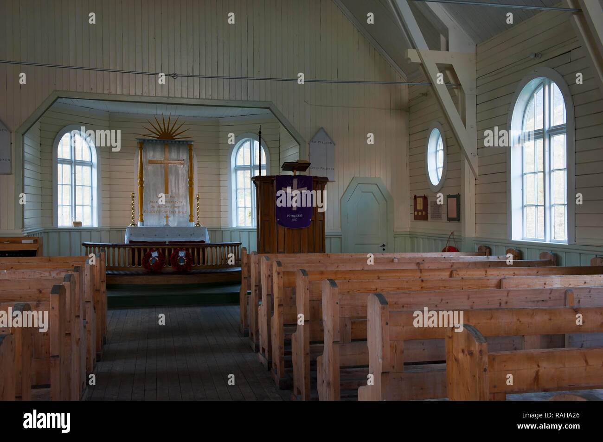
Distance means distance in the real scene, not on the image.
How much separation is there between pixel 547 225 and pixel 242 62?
18.8ft

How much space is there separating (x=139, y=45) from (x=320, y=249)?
15.3 ft

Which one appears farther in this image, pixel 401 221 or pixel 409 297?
pixel 401 221

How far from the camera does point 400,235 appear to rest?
10.4m

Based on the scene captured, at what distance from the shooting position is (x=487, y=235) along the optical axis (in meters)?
7.92

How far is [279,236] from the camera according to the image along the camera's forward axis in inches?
307

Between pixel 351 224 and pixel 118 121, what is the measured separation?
6195mm

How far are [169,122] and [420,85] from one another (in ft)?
20.5

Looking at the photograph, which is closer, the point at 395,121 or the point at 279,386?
the point at 279,386

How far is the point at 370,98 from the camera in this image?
33.9 ft

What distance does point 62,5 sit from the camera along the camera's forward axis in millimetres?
8914

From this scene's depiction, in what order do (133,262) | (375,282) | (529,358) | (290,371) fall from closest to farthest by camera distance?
(529,358) → (375,282) → (290,371) → (133,262)

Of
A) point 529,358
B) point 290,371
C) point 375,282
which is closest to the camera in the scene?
point 529,358

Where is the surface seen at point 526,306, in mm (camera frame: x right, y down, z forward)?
(1285, 486, 3100)

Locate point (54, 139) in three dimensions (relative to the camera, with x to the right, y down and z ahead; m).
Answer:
(-5.19, -1.72, 11.39)

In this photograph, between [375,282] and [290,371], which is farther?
[290,371]

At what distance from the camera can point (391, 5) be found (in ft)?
26.5

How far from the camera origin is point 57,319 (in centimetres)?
274

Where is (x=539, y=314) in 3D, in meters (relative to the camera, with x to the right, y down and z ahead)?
(1.01, 0.40, 2.31)

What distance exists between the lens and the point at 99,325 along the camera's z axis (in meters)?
5.27

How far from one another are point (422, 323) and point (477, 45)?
22.6 ft

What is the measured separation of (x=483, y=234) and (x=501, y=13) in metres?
3.07

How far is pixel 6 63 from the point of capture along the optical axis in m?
8.67
